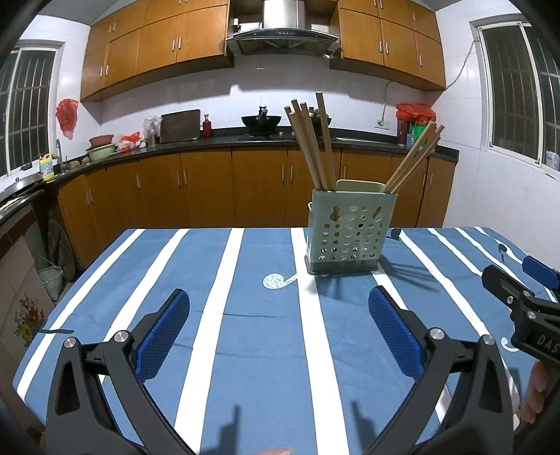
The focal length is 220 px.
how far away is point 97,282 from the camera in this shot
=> From the look of it, point 97,282 is 283 millimeters from the camera.
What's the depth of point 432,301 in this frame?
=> In camera coordinates, point 432,301 has a depth of 268 millimeters.
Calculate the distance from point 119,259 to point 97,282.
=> Point 119,259 and point 97,282 sit about 81 millimeters from each other.
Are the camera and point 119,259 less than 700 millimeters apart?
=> Yes
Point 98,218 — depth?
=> Point 98,218 lies at roughly 1288 millimeters from the camera.
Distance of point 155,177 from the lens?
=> From where the picture was taken, point 155,177 is about 1419 millimeters away.
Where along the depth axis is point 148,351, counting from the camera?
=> From where the picture was taken, point 148,351 is about 63 millimeters away.
